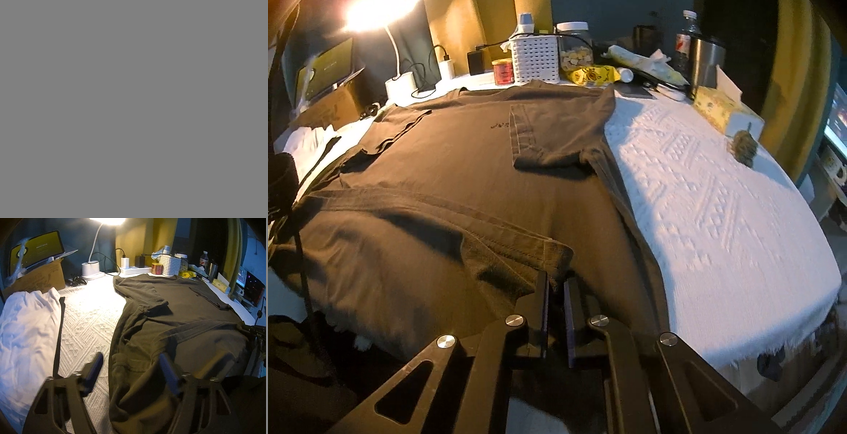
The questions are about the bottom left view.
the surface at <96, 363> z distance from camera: 91 mm
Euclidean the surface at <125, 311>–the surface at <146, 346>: 89 mm
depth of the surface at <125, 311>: 217 mm
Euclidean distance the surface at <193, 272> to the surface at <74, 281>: 674 mm
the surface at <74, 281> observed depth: 346 mm
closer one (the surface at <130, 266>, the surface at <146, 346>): The surface at <146, 346>
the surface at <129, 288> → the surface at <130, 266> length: 286 mm
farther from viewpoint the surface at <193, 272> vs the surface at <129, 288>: The surface at <193, 272>
